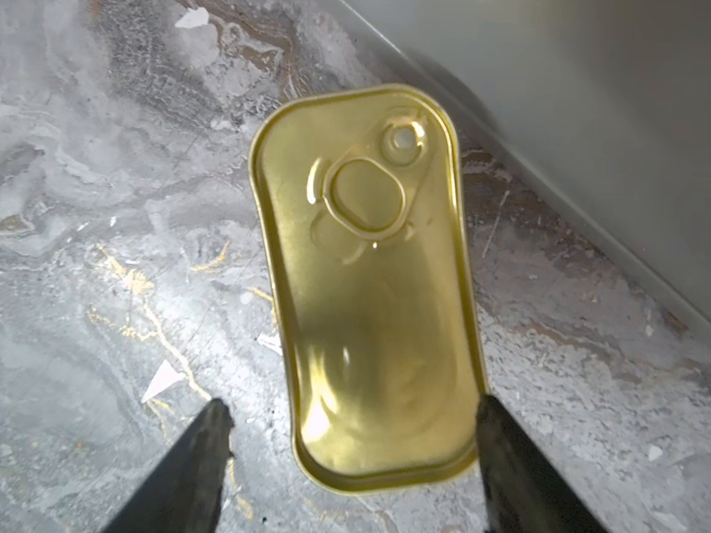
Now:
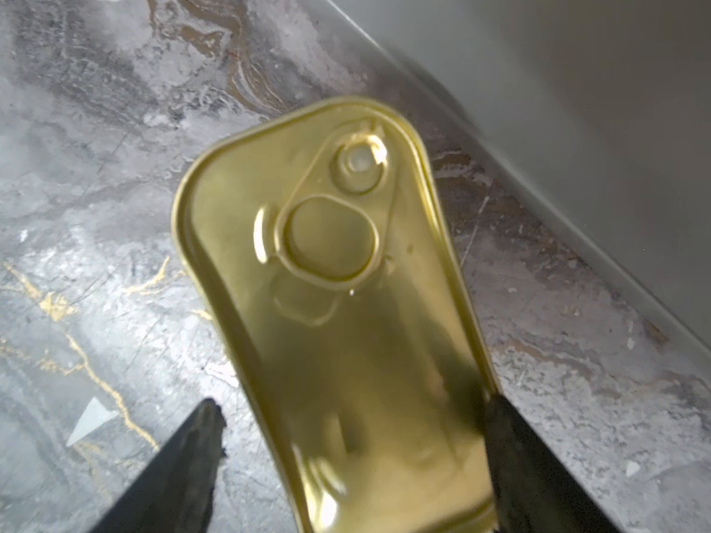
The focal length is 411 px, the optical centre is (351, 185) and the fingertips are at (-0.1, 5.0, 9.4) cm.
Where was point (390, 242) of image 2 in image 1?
[414, 211]
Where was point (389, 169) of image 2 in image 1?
[425, 151]
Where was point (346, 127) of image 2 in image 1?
[397, 110]
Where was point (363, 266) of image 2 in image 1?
[389, 225]
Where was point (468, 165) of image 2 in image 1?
[489, 162]
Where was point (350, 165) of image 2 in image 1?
[395, 141]
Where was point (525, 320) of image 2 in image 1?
[545, 305]
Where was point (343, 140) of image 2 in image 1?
[393, 120]
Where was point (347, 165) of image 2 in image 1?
[392, 141]
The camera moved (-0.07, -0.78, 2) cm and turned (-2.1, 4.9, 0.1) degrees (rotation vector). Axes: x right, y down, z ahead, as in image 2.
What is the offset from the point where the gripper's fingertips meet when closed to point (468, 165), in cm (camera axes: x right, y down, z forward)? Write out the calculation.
In image 1: (489, 162)
Lens distortion: small
With the camera's turn undone = (489, 162) rotated by (2.1, -4.9, -0.1) degrees = (451, 147)
Parallax in y = 147 − 165 = -18 px
Pixels from centre = 147 − 185 = -38 px
Depth = (focal length × move down − pixels from centre × move ahead) / parallax = (411 × (-0.78) − (-38) × 2) / (-18) = (-320.58 − (-76)) / (-18) = -244.58 / (-18) = 13.6 cm
Right of the camera = (x − centre x) × depth / focal length = (468 − 351) × 13.6 / 411 = 3.9 cm
Down from the camera = (y − centre y) × depth / focal length = (165 − 185) × 13.6 / 411 = -0.7 cm
From the fingertips = (right, down, depth) − fingertips = (3.9, -0.7, 13.6) − (-0.1, 5.0, 9.4) = (4.0, -5.7, 4.2) cm
Between the fingers? no
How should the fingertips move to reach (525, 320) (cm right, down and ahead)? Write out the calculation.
In image 1: (545, 305)
Lens distortion: small
With the camera's turn undone = (545, 305) rotated by (2.1, -4.9, -0.1) degrees = (502, 285)
Parallax in y = 285 − 320 = -35 px
Pixels from centre = 285 − 185 = 100 px
Depth = (focal length × move down − pixels from centre × move ahead) / parallax = (411 × (-0.78) − 100 × 2) / (-35) = (-320.58 − 200) / (-35) = -520.58 / (-35) = 14.9 cm
Right of the camera ≈ 6.3 cm
Down from the camera ≈ 4.6 cm
From the fingertips = (right, down, depth) − fingertips = (6.3, 4.6, 14.9) − (-0.1, 5.0, 9.4) = (6.4, -0.4, 5.5) cm
Between the fingers? no
